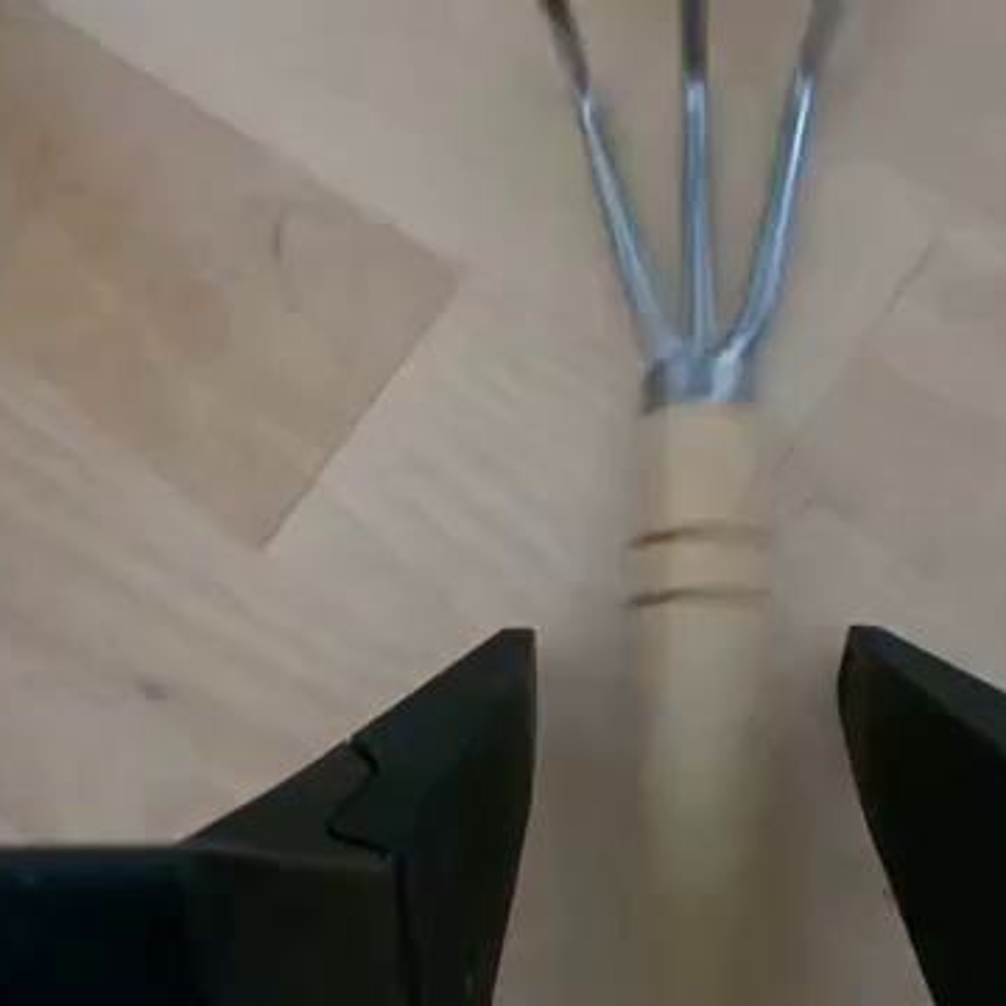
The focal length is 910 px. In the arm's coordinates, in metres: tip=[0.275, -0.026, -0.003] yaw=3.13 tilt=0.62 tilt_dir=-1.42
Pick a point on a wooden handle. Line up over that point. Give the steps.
Wooden handle: pixel (700, 540)
Going straight down, the gripper lands at: (686, 669)
Gap right in the picture ≈ 0.003 m
Gap up in the picture ≈ 0.017 m
Picture right, in the arm's axes = (cos(yaw), sin(yaw)) = (cos(3.13), sin(3.13)) = (-1.000, 0.012)
Picture up, in the arm's axes = (-sin(yaw), cos(yaw)) = (-0.012, -1.000)
Move = gap right × picture right + gap up × picture up = 0.003 × (-1.000, 0.012) + 0.017 × (-0.012, -1.000) = (-0.003, -0.017) m
New position = tip + move = (0.275, -0.026) + (-0.003, -0.017) = (0.272, -0.043) m
Length of the move = √((-0.003)² + (-0.017)²) = 0.017 m
Lined up before the move (within 0.02 m)? 0.017 < 0.02, so yes
